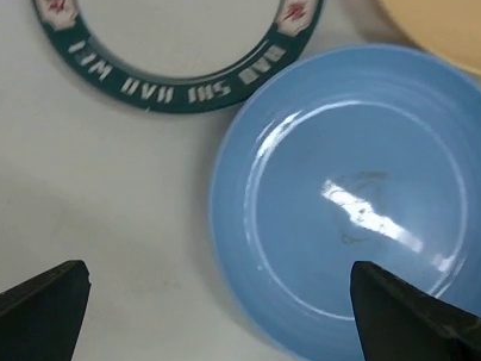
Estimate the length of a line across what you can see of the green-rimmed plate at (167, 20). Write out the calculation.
Real span ≈ 16.4 cm
Edge pixels: (41, 20), (316, 20)
Span in pixels = 316 - 41 = 275 px
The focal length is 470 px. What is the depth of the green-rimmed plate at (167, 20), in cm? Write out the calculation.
Distance from the camera = focal length × real span / span in pixels = 470 × 16.4 / 275 = 28.0 cm
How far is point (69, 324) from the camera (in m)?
0.13
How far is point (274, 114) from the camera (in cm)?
28.5
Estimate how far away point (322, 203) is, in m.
0.30
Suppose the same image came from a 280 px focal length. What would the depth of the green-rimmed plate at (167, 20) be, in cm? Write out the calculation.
Distance from the camera = focal length × real span / span in pixels = 280 × 16.4 / 275 = 16.7 cm
